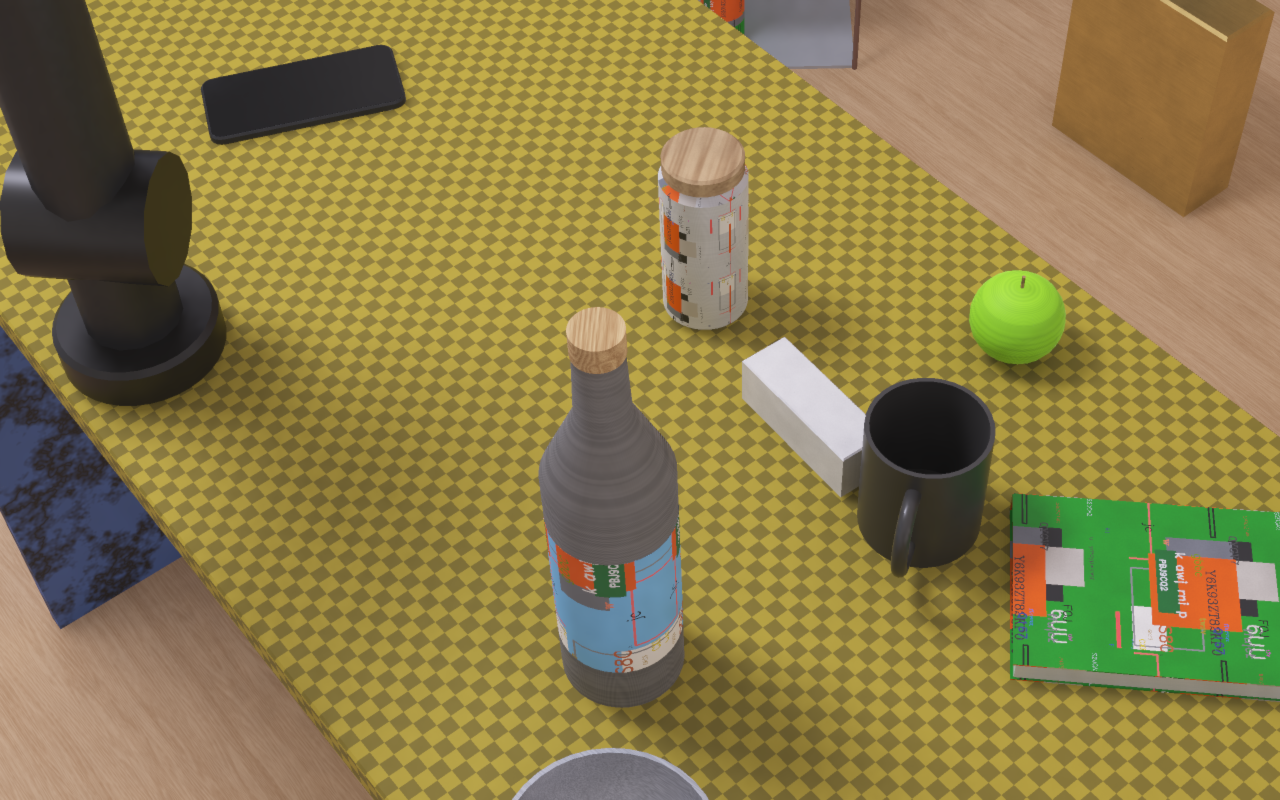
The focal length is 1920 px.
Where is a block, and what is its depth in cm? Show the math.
Location: (806, 412)
Opposite edges: (784, 440), (836, 387)
Apparent span = √((836 - 784)² + (440 - 387)²) = 74 px
True span ≈ 5.0 cm
Distance = focal length · true span / apparent span = 1920 · 5.0 / 74 = 129.7 cm
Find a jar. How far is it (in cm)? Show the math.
Location: (704, 227)
Opposite edges: (660, 228), (747, 228)
Apparent span = 747 - 660 = 87 px
True span ≈ 5.9 cm
Distance = focal length · true span / apparent span = 1920 · 5.9 / 87 = 130.2 cm
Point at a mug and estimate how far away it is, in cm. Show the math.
Location: (929, 445)
Opposite edges: (918, 567), (934, 378)
Apparent span = √((934 - 918)² + (567 - 378)²) = 190 px
True span ≈ 12.0 cm
Distance = focal length · true span / apparent span = 1920 · 12.0 / 190 = 121.3 cm
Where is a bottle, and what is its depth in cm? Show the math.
Location: (612, 528)
Opposite edges: (543, 510), (678, 504)
Apparent span = √((678 - 543)² + (510 - 504)²) = 135 px
True span ≈ 7.3 cm
Distance = focal length · true span / apparent span = 1920 · 7.3 / 135 = 103.8 cm
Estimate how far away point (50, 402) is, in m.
2.040
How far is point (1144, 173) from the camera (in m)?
2.650
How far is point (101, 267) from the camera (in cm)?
124.5
